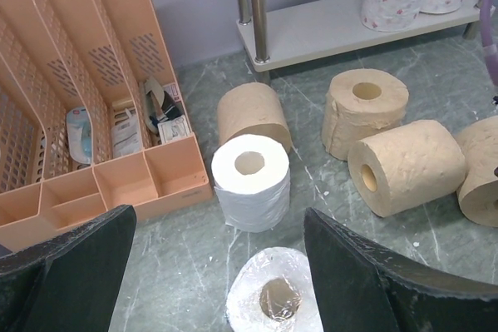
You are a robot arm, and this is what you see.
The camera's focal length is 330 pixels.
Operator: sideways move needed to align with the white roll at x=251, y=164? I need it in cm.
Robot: 2.4 cm to the right
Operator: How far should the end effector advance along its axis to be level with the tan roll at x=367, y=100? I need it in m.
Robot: 0.313 m
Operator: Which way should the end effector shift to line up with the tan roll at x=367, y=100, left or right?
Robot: Right
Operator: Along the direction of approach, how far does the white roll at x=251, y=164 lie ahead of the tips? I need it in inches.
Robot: 8.9 in
